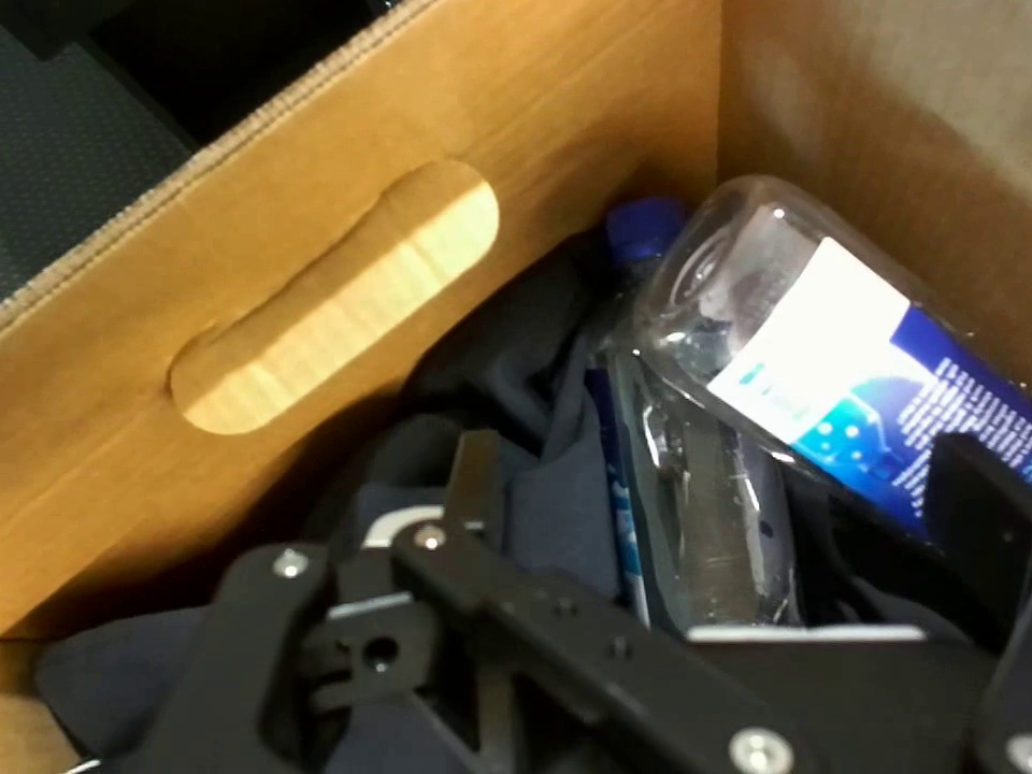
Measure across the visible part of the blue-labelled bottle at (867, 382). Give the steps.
Physical size ≈ 5.7 cm
Endpoints: (806, 471), (928, 296)
Size in the image = √((928 − 806)² + (471 − 296)²) = 213 px
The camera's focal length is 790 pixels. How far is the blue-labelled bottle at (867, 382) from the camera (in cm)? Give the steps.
Distance = focal length × physical size ÷ size in the image = 790 × 5.7 ÷ 213 = 21.1 cm
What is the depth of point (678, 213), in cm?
28.7
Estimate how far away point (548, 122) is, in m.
0.238
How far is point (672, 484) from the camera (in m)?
0.265
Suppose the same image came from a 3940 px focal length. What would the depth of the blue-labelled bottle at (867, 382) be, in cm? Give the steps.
Distance = focal length × physical size ÷ size in the image = 3940 × 5.7 ÷ 213 = 105.4 cm
